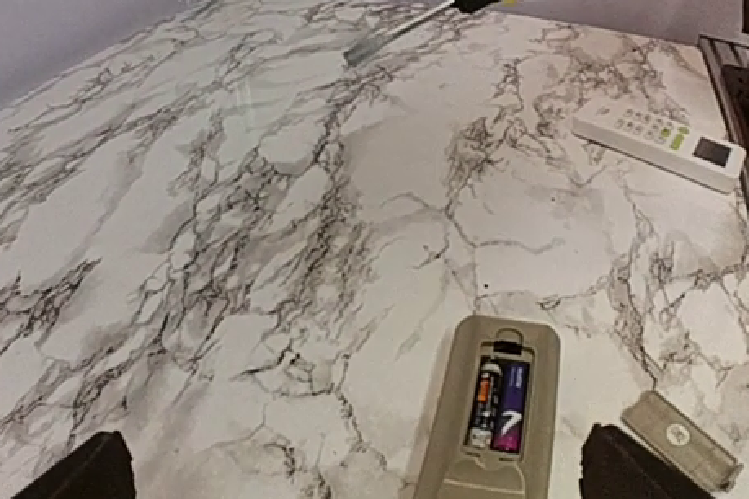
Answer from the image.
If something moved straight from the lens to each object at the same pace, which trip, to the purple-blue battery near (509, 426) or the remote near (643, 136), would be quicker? The purple-blue battery
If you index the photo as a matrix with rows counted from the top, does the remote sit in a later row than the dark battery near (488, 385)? No
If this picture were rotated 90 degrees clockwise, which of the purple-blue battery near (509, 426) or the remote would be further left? The purple-blue battery
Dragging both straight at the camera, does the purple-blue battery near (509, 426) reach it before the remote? Yes
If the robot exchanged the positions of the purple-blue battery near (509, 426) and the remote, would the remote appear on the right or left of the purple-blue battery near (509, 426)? Left
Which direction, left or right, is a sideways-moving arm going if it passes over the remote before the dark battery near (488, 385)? Left
